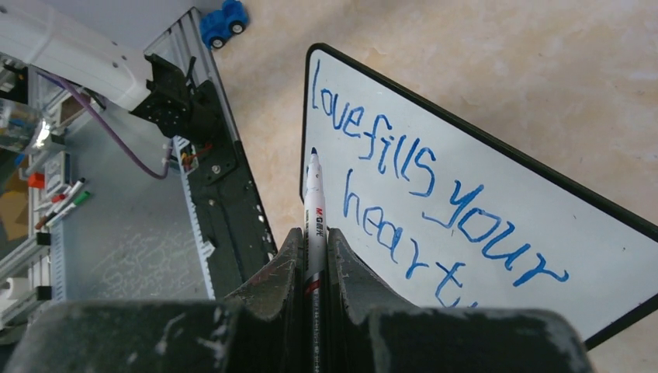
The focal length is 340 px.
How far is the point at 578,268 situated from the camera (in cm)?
19.5

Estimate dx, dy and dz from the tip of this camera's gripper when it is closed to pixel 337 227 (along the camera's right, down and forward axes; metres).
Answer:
(0.014, 0.024, 0.243)

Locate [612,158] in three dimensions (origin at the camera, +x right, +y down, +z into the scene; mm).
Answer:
(276, -30, 323)

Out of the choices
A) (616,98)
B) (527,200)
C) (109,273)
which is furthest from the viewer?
(109,273)

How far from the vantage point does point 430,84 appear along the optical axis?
426mm

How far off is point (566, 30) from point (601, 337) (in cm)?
33.1

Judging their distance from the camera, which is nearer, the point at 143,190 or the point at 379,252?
the point at 379,252

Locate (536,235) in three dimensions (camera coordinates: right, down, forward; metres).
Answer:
(0.130, 0.029, 0.208)

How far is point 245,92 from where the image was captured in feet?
1.873

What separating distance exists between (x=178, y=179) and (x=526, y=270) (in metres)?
0.536

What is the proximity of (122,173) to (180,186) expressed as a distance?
0.574 ft

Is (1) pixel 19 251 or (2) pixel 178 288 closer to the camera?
(2) pixel 178 288

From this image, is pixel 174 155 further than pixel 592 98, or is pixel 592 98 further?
pixel 174 155

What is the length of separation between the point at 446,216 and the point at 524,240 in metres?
0.057

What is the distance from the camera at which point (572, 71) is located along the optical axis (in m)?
0.357

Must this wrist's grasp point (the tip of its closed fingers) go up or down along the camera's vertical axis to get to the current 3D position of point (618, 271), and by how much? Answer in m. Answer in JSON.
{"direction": "down", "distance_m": 0.024}

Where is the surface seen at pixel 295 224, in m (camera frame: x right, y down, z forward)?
(-0.047, 0.048, 0.464)

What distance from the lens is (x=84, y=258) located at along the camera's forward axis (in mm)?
643

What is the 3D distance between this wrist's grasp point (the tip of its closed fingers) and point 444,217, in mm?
146

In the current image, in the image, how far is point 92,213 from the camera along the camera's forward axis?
26.27 inches

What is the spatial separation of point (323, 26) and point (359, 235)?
1.158ft

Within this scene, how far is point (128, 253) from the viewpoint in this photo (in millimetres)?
591

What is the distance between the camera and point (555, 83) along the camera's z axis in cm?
36.2

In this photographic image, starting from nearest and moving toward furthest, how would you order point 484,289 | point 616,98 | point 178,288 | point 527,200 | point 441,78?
point 527,200, point 484,289, point 616,98, point 441,78, point 178,288

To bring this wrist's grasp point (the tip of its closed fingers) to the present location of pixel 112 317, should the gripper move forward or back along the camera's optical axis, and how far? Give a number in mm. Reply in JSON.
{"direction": "back", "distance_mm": 116}

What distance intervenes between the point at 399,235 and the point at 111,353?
0.969ft

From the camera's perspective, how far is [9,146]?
80.3cm
